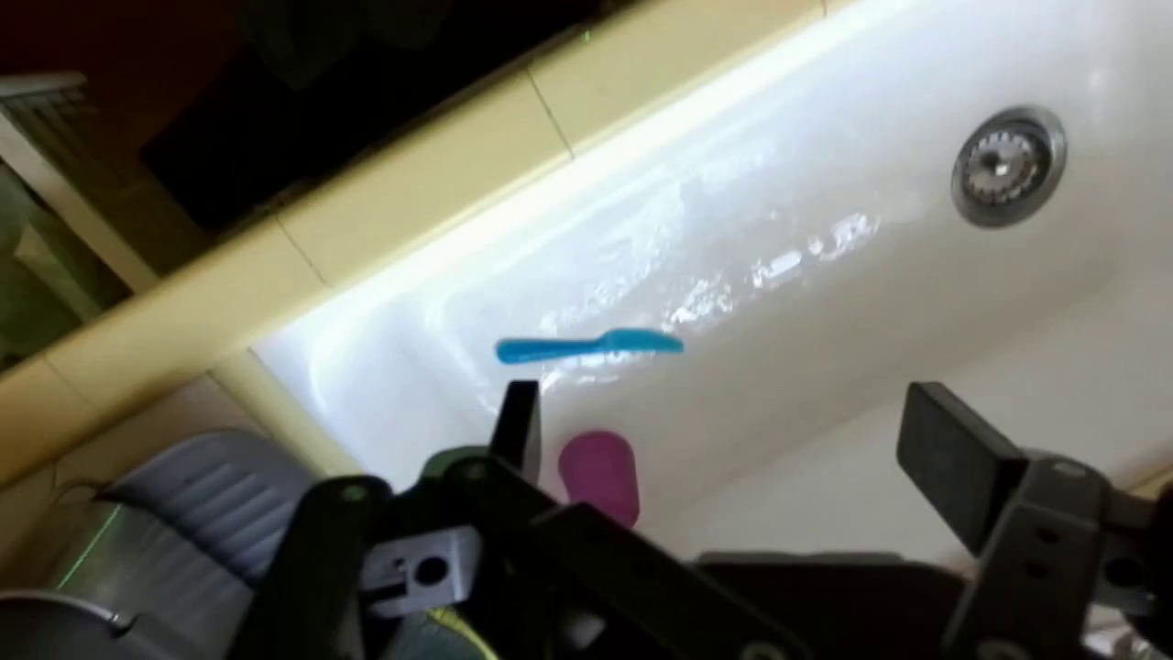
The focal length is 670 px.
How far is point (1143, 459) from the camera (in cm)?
65.8
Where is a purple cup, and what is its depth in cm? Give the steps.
Pixel: (600, 471)
Edges: (562, 482), (636, 477)
Size in pixels = √((636 − 562)² + (482 − 477)²) = 74 px
Real size ≈ 7.1 cm
Distance from the camera = focal length × real size / size in pixels = 670 × 7.1 / 74 = 64.3 cm
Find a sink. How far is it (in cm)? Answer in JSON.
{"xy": [826, 384], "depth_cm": 67.7}
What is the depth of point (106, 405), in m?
0.39
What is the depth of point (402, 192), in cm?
36.2
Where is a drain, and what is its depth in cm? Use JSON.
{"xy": [1009, 168], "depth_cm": 61.6}
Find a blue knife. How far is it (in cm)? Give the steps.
Pixel: (592, 346)
Edges: (495, 351), (678, 338)
Size in pixels = √((678 − 495)² + (351 − 338)²) = 183 px
Real size ≈ 17.1 cm
Distance from the camera = focal length × real size / size in pixels = 670 × 17.1 / 183 = 62.6 cm
